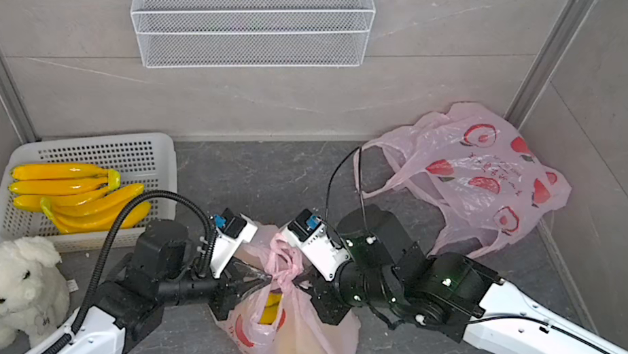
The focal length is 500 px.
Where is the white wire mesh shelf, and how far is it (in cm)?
(189, 33), 101.2 cm
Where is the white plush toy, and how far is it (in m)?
(15, 288), 0.777 m
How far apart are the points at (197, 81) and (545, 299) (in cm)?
86.1
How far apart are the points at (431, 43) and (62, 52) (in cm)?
79.9
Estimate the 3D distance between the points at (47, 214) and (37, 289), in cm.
20.2
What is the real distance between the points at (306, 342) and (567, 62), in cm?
83.3
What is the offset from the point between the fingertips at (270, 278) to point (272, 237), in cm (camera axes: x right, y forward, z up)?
0.0, -7.5, 7.2
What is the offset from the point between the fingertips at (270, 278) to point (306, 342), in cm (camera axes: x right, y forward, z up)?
5.6, 0.7, -10.0
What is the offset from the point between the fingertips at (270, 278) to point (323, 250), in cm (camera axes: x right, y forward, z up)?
6.4, -11.3, 5.8
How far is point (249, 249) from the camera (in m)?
0.803
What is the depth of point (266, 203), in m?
1.113
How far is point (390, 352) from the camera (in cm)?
89.3
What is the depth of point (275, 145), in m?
1.234
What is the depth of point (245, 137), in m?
1.265
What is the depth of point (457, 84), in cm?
114.9
